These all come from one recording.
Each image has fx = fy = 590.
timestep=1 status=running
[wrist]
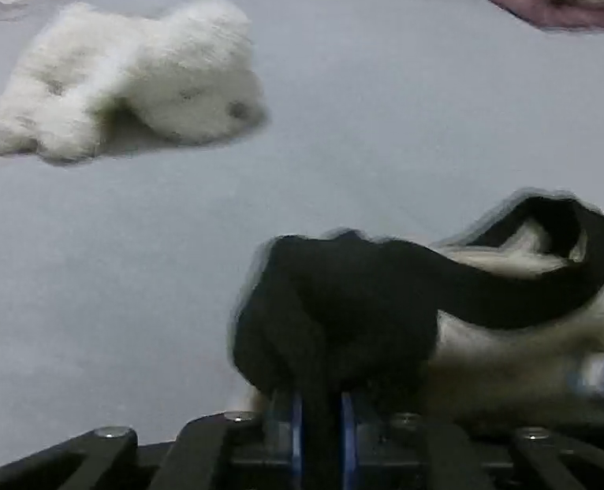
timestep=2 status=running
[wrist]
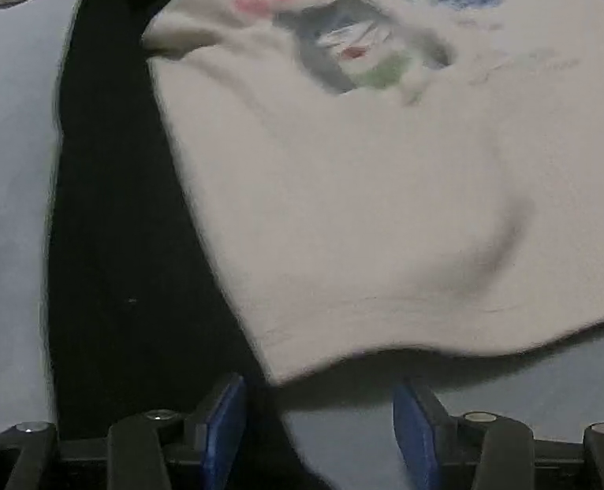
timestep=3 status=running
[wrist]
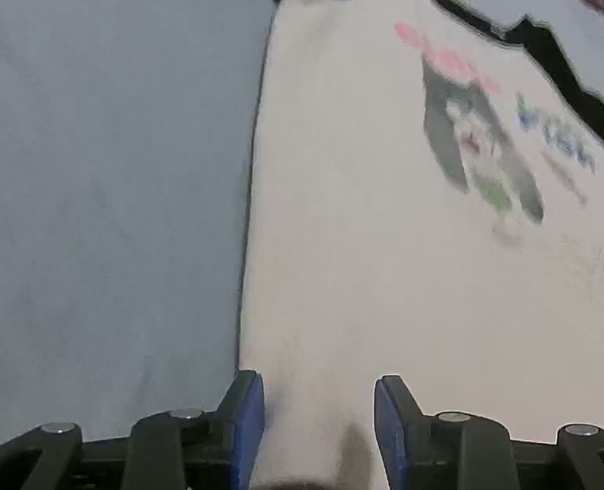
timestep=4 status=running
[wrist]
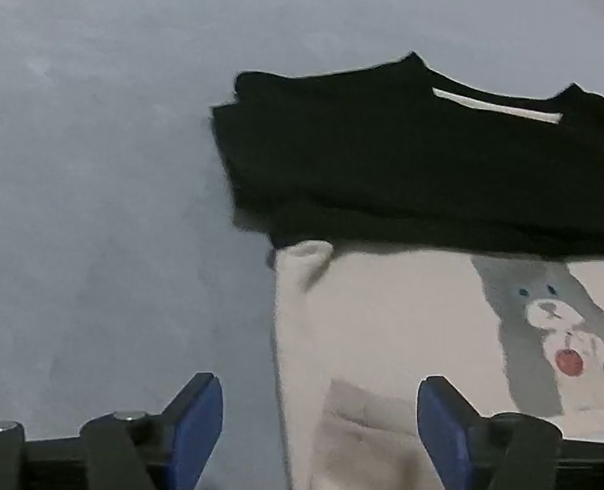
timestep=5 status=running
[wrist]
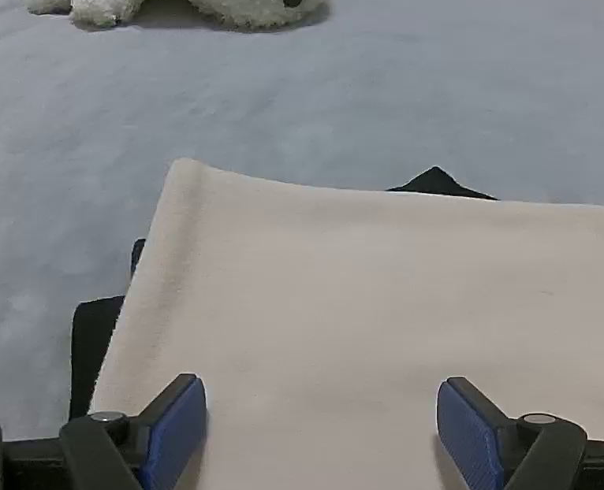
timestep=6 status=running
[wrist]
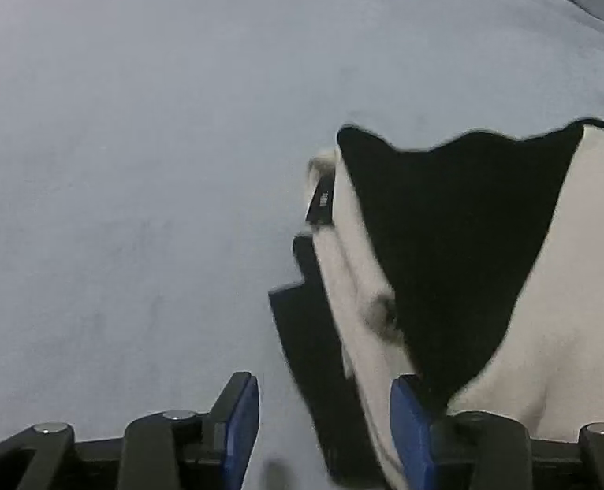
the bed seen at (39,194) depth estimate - 28.2 cm
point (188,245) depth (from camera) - 26.1 cm
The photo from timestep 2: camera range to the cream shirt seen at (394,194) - 23.6 cm
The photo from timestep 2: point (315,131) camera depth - 27.1 cm
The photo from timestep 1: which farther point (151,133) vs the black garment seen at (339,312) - Point (151,133)
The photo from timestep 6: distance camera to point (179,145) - 32.8 cm
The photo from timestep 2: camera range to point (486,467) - 8.2 cm
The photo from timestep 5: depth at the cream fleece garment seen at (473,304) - 20.3 cm
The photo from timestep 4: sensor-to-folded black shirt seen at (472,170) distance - 31.5 cm
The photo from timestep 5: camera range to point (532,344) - 19.1 cm
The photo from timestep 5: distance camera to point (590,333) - 19.5 cm
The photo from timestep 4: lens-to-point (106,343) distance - 20.8 cm
